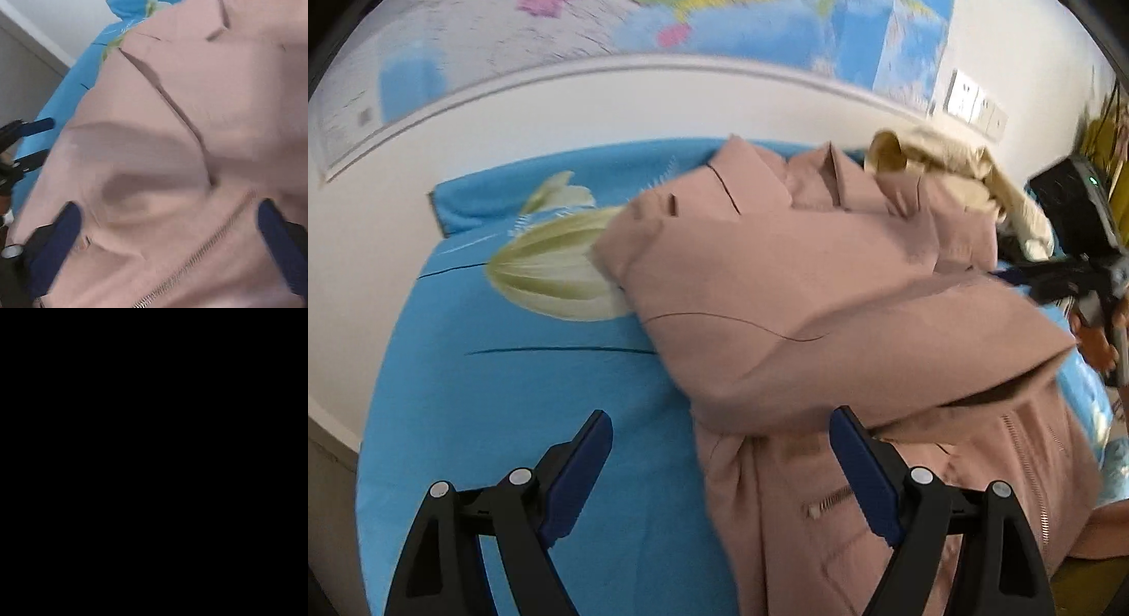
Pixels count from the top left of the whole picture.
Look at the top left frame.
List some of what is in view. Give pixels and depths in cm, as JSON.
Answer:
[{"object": "zipper", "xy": [151, 298], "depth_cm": 15.0}]

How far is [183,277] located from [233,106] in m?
0.133

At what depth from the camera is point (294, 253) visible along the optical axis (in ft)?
0.225

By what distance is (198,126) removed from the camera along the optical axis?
186 mm

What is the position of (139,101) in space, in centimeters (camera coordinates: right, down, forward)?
(-1.5, -5.1, 22.3)

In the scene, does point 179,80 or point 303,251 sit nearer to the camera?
point 303,251

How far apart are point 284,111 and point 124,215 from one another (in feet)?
0.484

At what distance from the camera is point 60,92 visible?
0.445 meters

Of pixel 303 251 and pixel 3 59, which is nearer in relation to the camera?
pixel 303 251

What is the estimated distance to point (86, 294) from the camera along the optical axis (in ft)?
0.575

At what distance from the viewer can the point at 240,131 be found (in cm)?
16.2

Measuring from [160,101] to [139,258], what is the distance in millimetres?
135

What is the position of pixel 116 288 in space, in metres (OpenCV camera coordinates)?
(-0.032, 0.110, 0.166)

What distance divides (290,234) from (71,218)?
0.093 m

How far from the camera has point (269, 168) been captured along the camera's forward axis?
0.145 meters

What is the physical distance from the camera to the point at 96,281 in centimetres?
17.7

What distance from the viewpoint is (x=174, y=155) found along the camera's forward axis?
7.21 inches

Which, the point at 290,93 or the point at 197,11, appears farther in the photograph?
the point at 197,11
